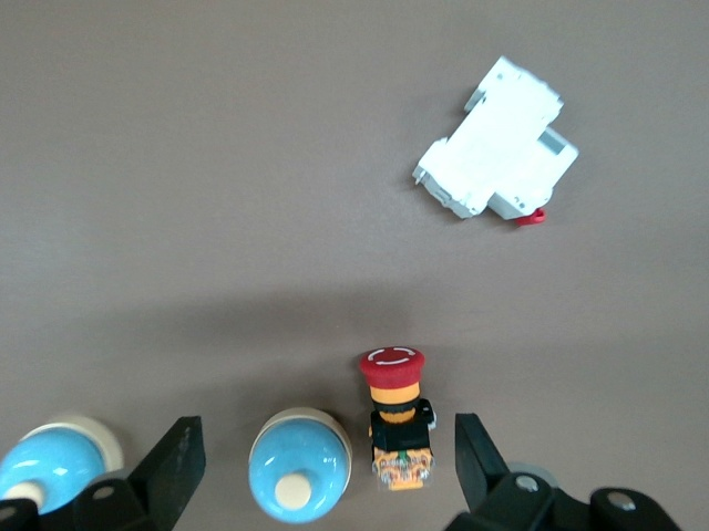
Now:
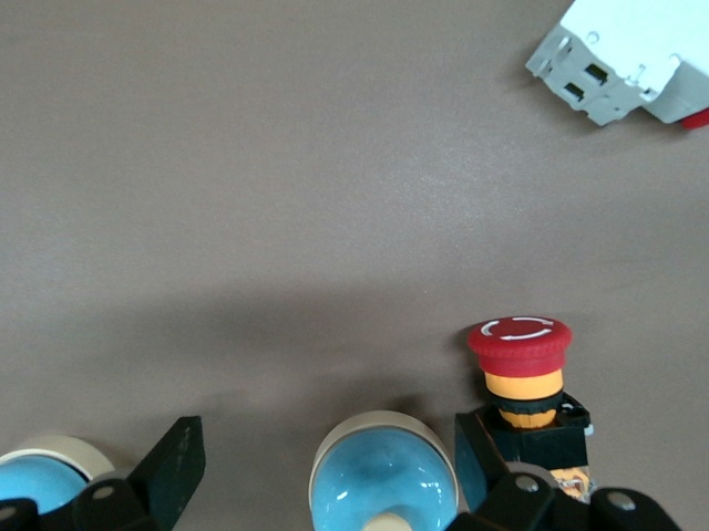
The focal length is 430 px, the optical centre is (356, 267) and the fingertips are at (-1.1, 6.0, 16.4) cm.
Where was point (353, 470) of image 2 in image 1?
[279, 446]
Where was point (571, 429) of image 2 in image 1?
[420, 424]
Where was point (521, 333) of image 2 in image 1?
[391, 360]
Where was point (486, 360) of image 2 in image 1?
[369, 377]
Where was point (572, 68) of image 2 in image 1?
[433, 185]
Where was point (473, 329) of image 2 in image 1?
[364, 355]
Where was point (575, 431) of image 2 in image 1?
[422, 426]
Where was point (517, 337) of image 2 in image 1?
[388, 363]
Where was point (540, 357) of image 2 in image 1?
[403, 376]
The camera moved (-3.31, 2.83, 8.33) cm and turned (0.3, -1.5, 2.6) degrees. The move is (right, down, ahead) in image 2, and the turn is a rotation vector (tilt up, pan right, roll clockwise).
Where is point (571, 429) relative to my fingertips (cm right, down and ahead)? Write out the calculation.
In image 1: (420, 424)
Lens distortion: small
Without the rotation = (420, 424) rotated by (-0.3, 1.5, -2.6) degrees = (439, 424)
Parallax in x = 439 - 571 = -132 px
Pixels from centre = 439 - 356 = 83 px
Depth = (focal length * move right - pixels from centre * move ahead) / parallax = (430 * (-3.31) - 83 * 8.33) / (-132) = (-1423.3 - 691.39) / (-132) = -2114.69 / (-132) = 16.0 cm
Right of the camera = (x - centre x) * depth / focal length = (571 - 356) * 16.0 / 430 = 8.0 cm
Down from the camera = (y - centre y) * depth / focal length = (429 - 267) * 16.0 / 430 = 6.0 cm
Offset = (right, down, depth) - fingertips = (8.0, 6.0, 16.0) - (-1.1, 6.0, 16.4) = (9.1, 0.0, -0.4) cm
Between the fingers? no
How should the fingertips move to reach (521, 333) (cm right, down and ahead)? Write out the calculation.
In image 1: (391, 360)
Lens distortion: small
Without the rotation = (391, 360) rotated by (-0.3, 1.5, -2.6) degrees = (407, 361)
Parallax in x = 407 - 521 = -114 px
Pixels from centre = 407 - 356 = 51 px
Depth = (focal length * move right - pixels from centre * move ahead) / parallax = (430 * (-3.31) - 51 * 8.33) / (-114) = (-1423.3 - 424.83) / (-114) = -1848.13 / (-114) = 16.2 cm
Right of the camera = (x - centre x) * depth / focal length = (521 - 356) * 16.2 / 430 = 6.2 cm
Down from the camera = (y - centre y) * depth / focal length = (333 - 267) * 16.2 / 430 = 2.5 cm
Offset = (right, down, depth) - fingertips = (6.2, 2.5, 16.2) - (-1.1, 6.0, 16.4) = (7.3, -3.5, -0.2) cm
Between the fingers? no
